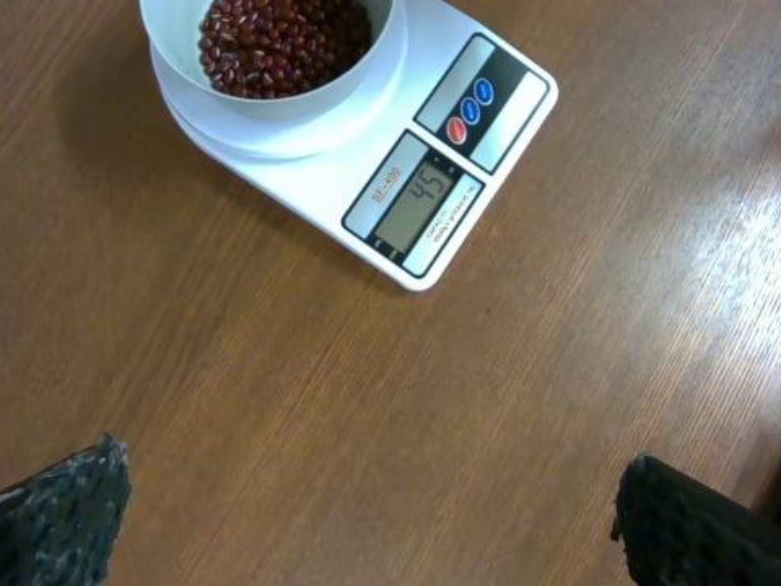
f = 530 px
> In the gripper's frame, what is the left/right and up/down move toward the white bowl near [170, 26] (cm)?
That's 10.3 cm to the left and 7.7 cm up.
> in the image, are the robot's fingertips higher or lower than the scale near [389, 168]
The robot's fingertips are lower in the image.
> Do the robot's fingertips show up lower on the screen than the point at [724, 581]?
No.
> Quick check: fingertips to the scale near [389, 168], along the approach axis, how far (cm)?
About 22.6 cm.
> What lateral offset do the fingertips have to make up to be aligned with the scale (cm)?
0.5 cm to the right, approximately.
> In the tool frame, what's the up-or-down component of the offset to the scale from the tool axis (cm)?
Moving 0.5 cm up aligns it.
